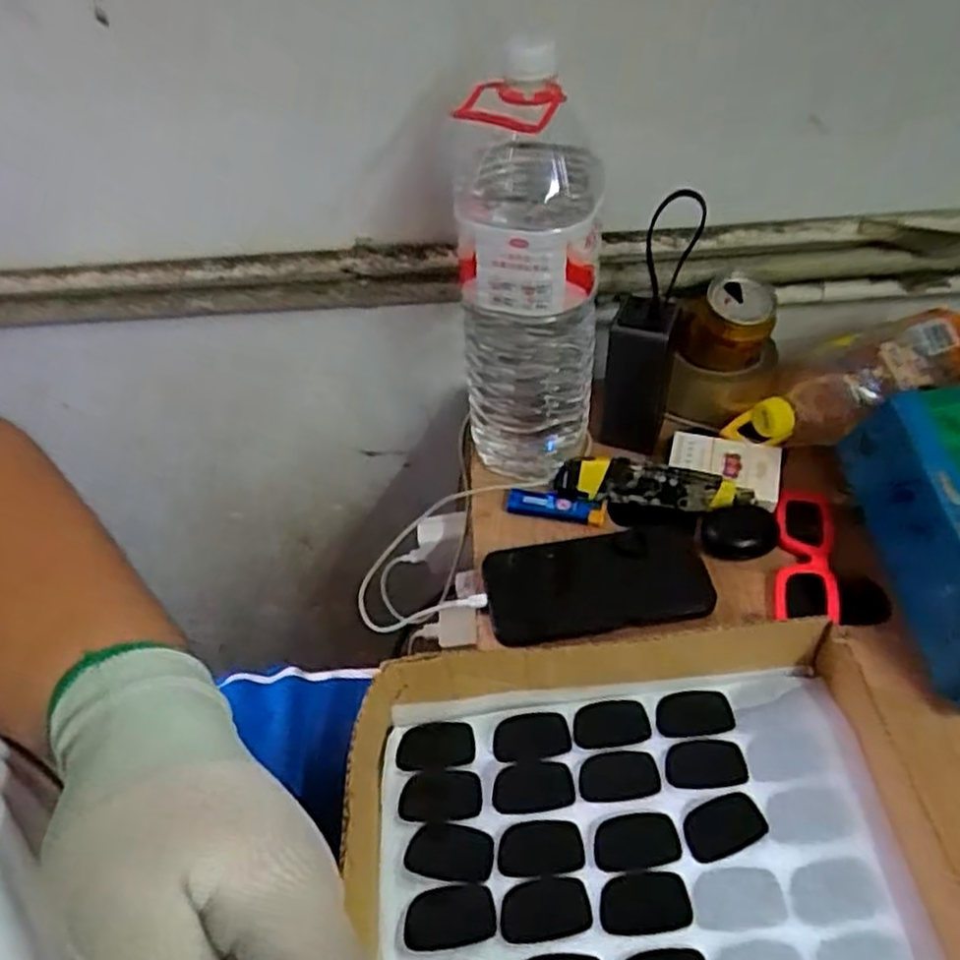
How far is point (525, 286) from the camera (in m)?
0.522
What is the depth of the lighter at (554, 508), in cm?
62.1
